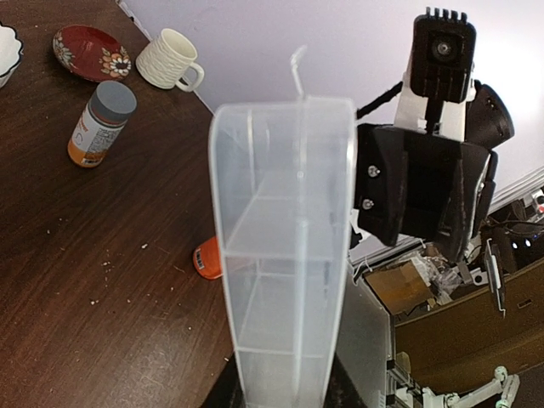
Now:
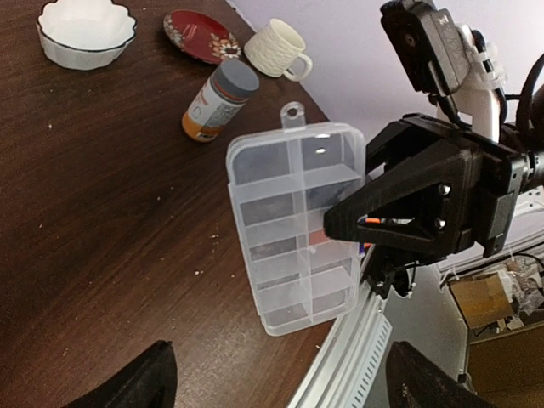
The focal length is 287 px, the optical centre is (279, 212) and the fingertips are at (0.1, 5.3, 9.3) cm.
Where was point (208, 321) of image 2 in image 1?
[110, 349]
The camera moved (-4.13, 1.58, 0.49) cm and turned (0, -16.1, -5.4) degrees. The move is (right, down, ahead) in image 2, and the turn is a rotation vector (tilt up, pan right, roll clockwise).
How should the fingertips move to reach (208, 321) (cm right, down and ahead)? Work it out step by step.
Match in image 1: (110, 349)
Lens distortion: too large to triangulate
Depth by eye ≈ 27.5 cm
Right of the camera ≈ -7.3 cm
Down from the camera ≈ 11.2 cm
Offset = (right, down, depth) − fingertips = (-7.3, 11.2, 27.5) − (0.1, 5.3, 9.3) = (-7.4, 5.9, 18.2) cm
Between the fingers? no
